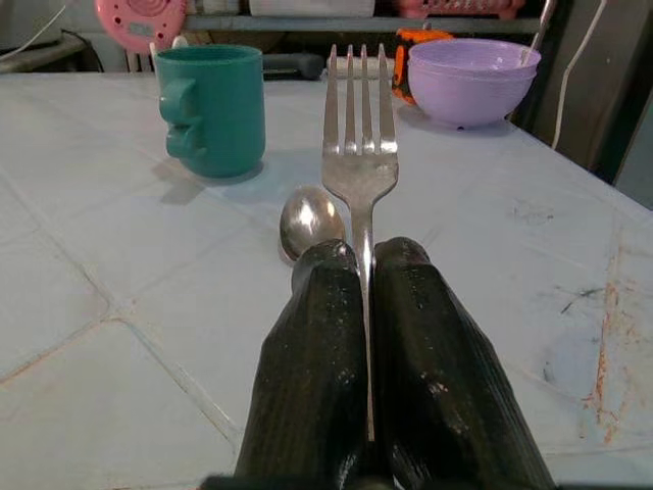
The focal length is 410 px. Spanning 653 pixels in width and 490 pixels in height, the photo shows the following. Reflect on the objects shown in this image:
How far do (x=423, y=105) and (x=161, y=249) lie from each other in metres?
0.344

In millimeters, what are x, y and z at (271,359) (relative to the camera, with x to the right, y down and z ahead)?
(-8, 18, 62)

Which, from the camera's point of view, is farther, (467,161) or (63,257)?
(467,161)

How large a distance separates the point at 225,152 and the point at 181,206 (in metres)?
0.053

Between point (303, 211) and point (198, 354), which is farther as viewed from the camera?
point (303, 211)

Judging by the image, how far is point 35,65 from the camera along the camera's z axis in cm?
74.7

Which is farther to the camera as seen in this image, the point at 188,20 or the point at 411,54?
the point at 188,20

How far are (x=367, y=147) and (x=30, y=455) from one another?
6.33 inches

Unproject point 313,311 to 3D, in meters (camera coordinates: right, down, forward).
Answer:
(-0.002, 0.012, 0.065)

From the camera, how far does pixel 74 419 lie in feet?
0.522

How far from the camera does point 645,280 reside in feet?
0.783

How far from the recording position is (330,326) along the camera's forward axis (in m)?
0.063

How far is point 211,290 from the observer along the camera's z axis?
0.732 ft

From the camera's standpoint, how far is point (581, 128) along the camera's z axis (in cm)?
70.6

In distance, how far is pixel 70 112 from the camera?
500 mm

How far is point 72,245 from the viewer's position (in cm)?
25.7

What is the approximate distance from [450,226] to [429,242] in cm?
2.9

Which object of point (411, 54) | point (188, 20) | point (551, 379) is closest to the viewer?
point (551, 379)

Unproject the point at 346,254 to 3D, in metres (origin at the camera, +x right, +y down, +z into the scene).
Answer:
(0.004, 0.004, 0.089)

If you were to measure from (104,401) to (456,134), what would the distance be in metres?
0.415

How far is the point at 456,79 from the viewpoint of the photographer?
1.386 ft

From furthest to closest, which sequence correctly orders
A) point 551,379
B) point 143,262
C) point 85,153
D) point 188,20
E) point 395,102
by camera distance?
point 188,20, point 395,102, point 85,153, point 143,262, point 551,379

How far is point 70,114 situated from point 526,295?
52.6cm
